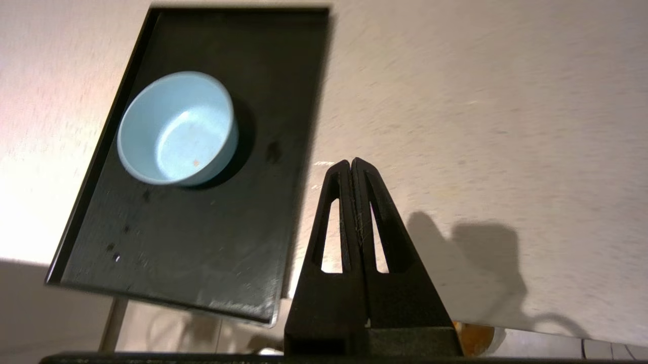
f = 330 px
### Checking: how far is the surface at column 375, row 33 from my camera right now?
16 inches

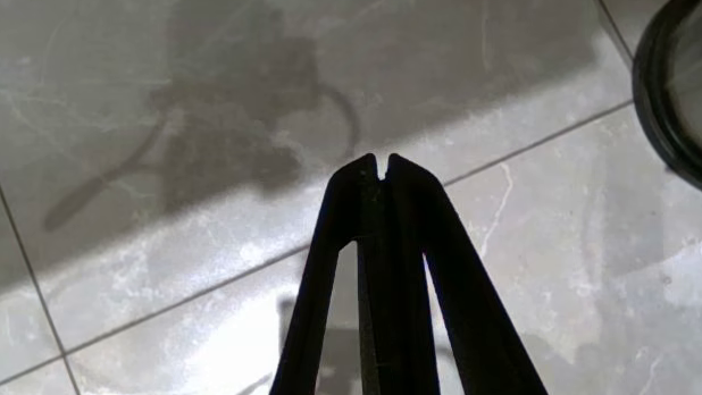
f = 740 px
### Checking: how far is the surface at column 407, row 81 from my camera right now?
29 inches

